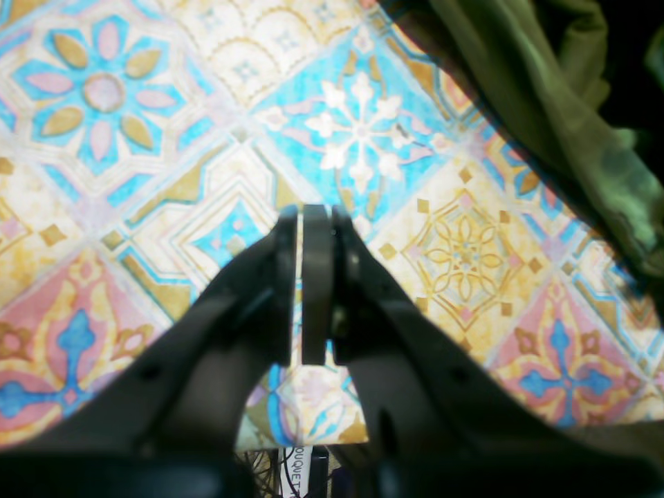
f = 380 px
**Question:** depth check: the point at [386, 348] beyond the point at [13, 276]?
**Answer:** No.

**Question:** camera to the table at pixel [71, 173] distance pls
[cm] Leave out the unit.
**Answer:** 15.7

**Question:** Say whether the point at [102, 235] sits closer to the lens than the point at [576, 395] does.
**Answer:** Yes.

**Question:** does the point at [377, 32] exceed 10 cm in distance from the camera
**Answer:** Yes.

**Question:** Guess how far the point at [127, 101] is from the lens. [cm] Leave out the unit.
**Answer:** 16.8

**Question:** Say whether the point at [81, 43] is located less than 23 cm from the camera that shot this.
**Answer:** Yes.

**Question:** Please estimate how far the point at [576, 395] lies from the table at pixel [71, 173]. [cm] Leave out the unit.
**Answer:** 28.5

